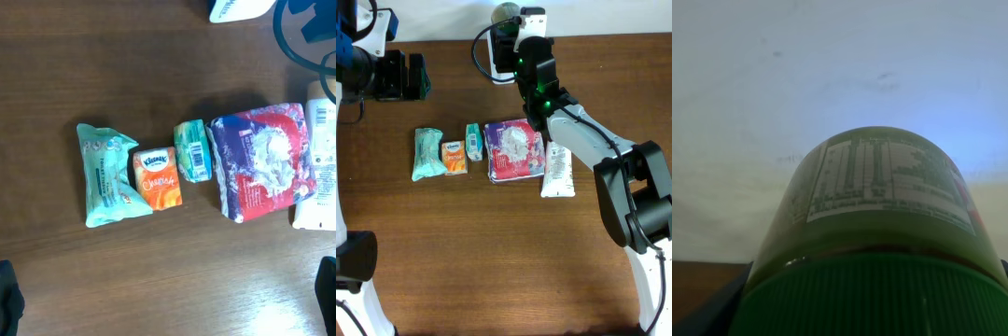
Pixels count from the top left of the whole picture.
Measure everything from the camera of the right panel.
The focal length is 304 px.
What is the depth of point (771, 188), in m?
0.274
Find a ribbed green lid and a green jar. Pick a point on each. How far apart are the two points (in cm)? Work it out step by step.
Ribbed green lid: pixel (877, 294), depth ≈ 5.4 cm
Green jar: pixel (877, 205), depth ≈ 7.1 cm
Offset across the image ≈ 1.4 cm
Depth offset = 7.1 - 5.4 = 1.7 cm
Distance = sqrt(offset across the image^2 + depth offset^2) = sqrt(1.4^2 + 1.7^2) = 2.2 cm
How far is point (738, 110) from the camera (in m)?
0.228
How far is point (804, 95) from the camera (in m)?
0.209
